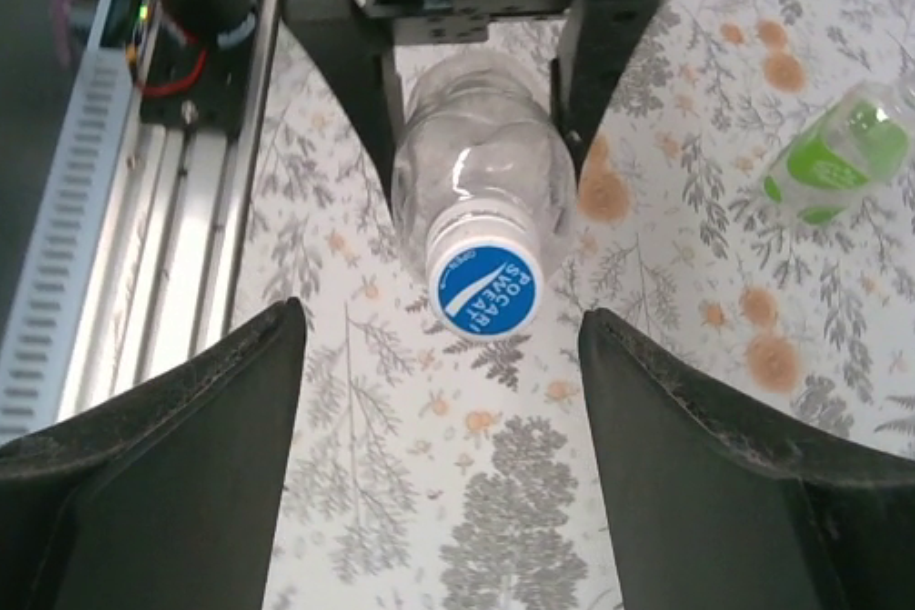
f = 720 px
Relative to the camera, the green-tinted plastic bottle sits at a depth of 457 mm.
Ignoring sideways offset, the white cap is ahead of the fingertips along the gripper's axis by 24 mm.
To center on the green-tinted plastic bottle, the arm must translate right.
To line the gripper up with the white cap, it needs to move 10 mm to the right.
